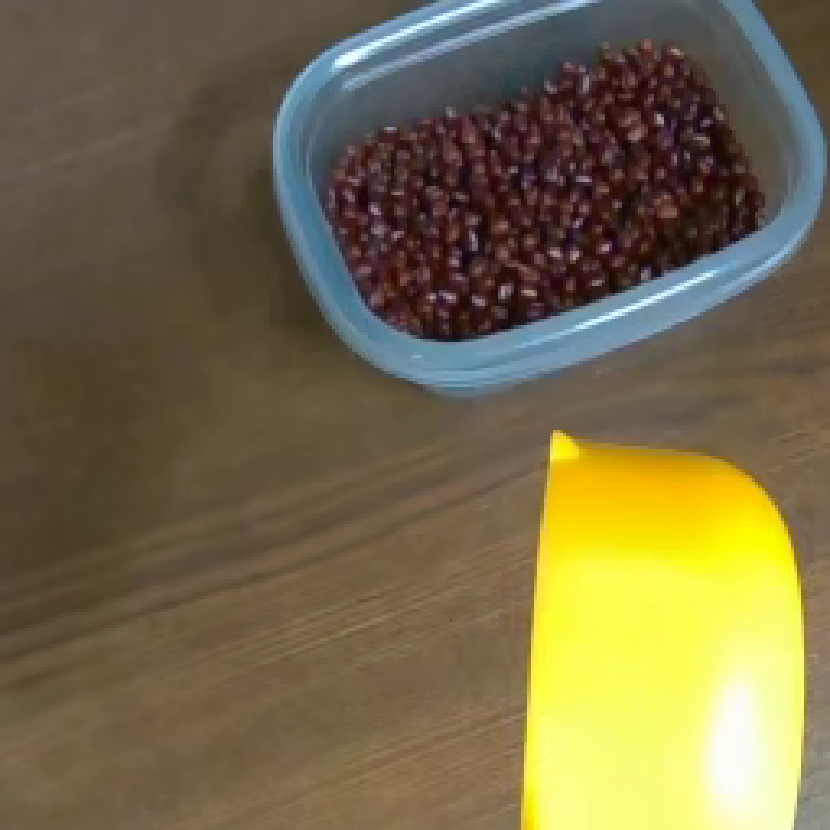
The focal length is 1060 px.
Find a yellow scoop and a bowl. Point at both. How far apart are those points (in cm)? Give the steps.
Yellow scoop: at (665, 720), depth ≈ 9.6 cm
Bowl: at (483, 40), depth ≈ 33.6 cm
Gap in the image plane ≈ 18.0 cm
Depth gap = 33.6 - 9.6 = 24.0 cm
Total distance = √(gap in the image plane² + depth gap²) = √(18.0² + 24.0²) = 30.0 cm
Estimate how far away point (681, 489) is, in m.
0.10
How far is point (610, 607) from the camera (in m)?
0.10
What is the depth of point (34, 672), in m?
0.35
